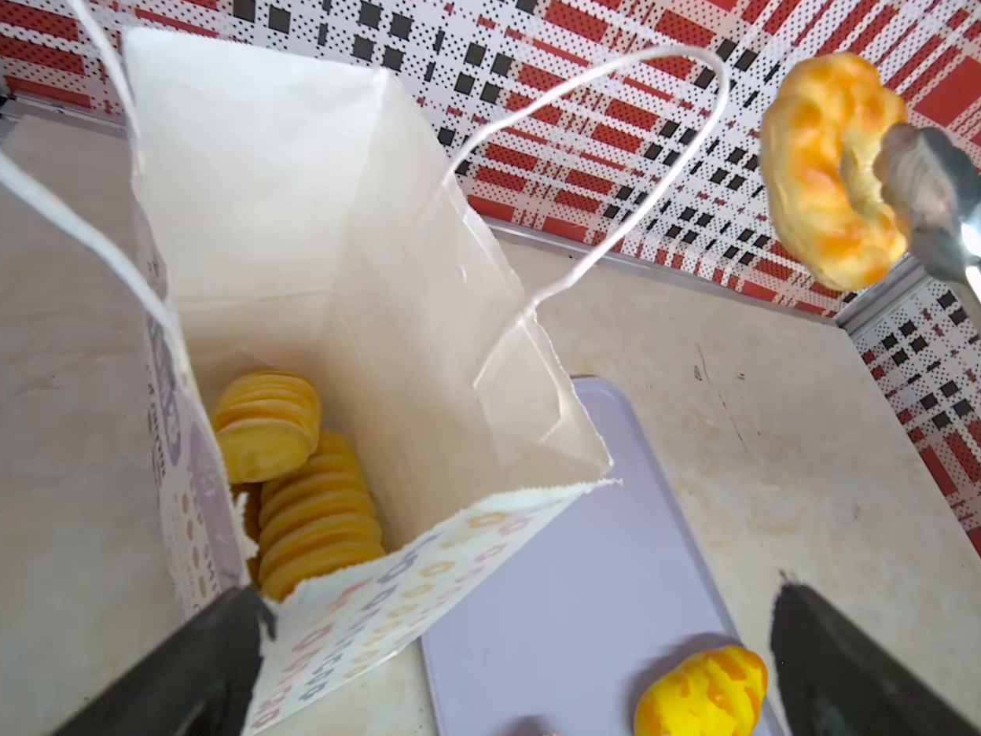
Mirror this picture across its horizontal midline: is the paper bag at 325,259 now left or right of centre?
left

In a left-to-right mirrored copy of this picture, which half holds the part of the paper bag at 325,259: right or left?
right

